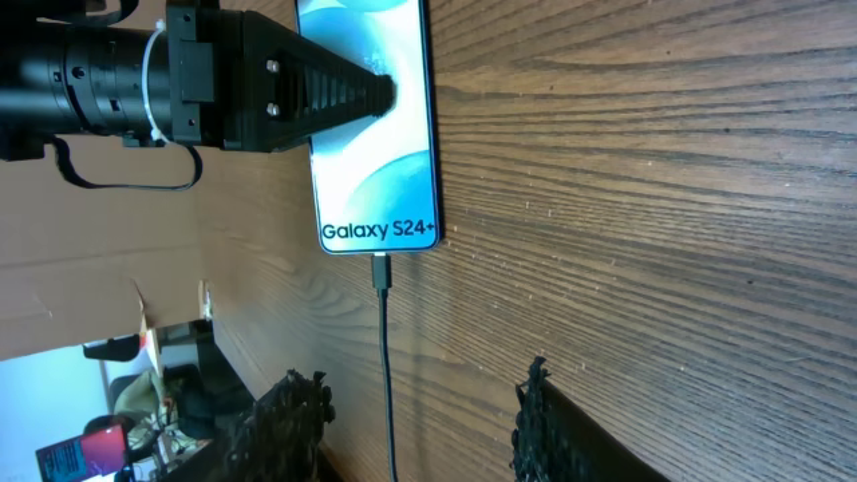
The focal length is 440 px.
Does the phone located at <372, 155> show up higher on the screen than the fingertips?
Yes.
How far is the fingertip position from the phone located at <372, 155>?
The phone located at <372, 155> is 18.1 centimeters away.
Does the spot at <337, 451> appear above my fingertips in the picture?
No.
